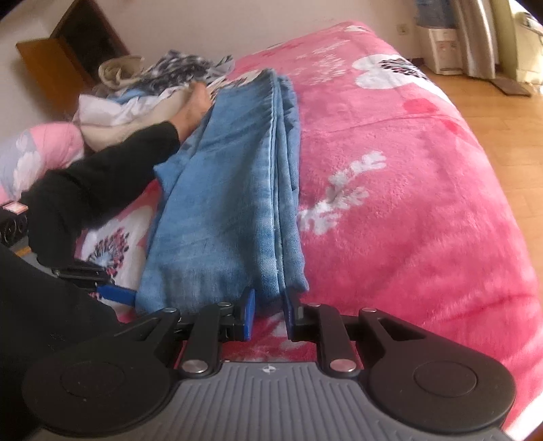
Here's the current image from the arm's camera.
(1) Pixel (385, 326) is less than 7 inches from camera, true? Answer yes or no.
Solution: yes
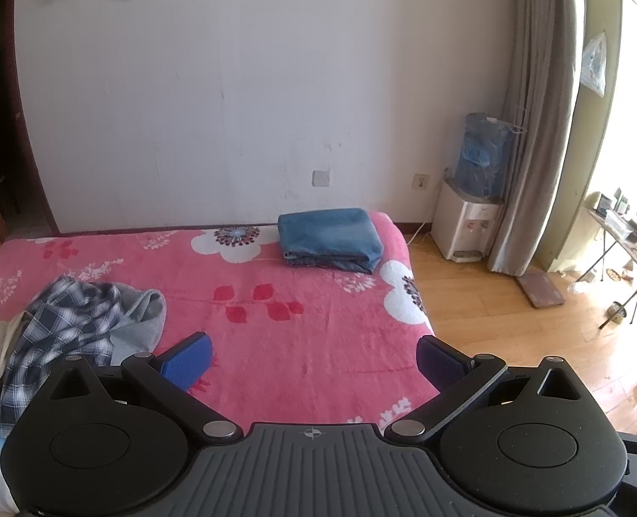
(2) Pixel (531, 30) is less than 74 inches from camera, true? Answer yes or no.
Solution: yes
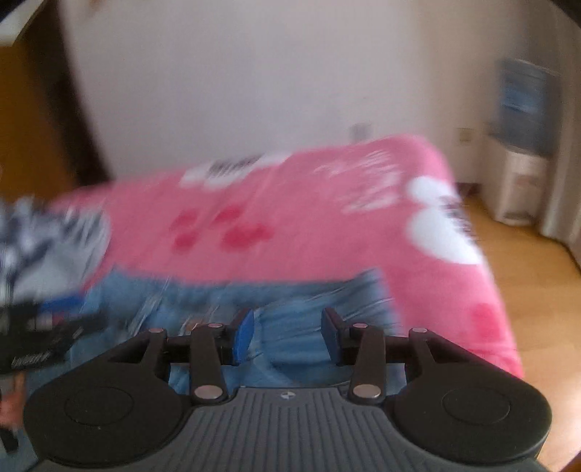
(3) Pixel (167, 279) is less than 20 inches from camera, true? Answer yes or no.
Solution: yes
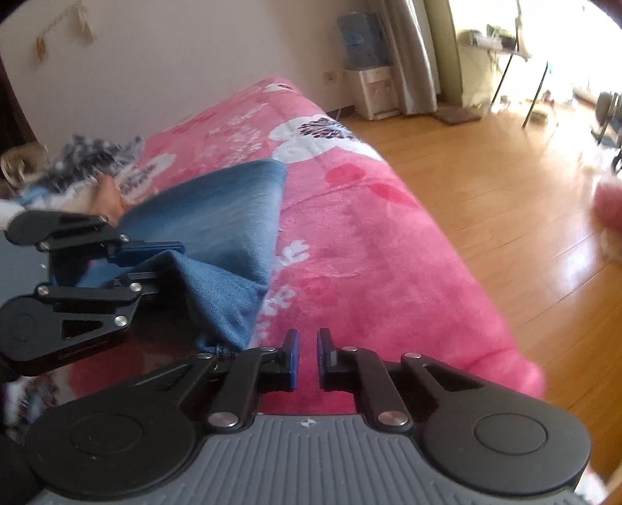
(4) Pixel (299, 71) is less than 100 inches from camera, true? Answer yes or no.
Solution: yes
